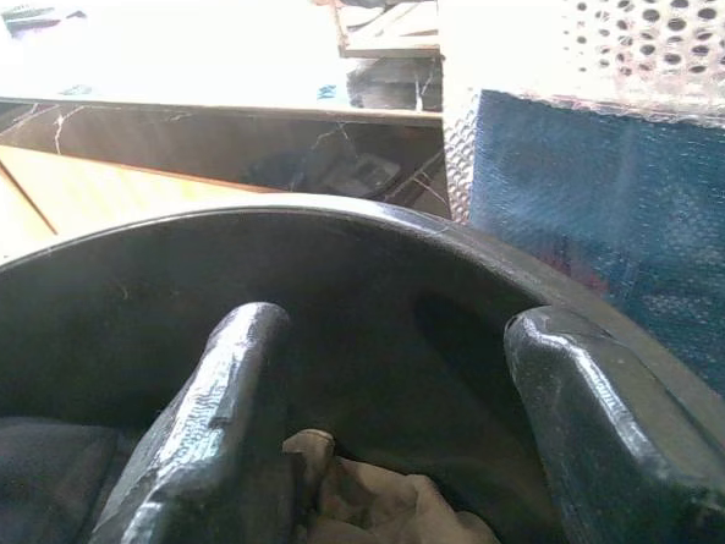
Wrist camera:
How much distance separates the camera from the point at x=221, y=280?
The depth is 19.4 cm.
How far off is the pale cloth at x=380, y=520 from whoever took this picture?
Close to 20.4 cm.
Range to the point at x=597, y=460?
6.7 cm from the camera.
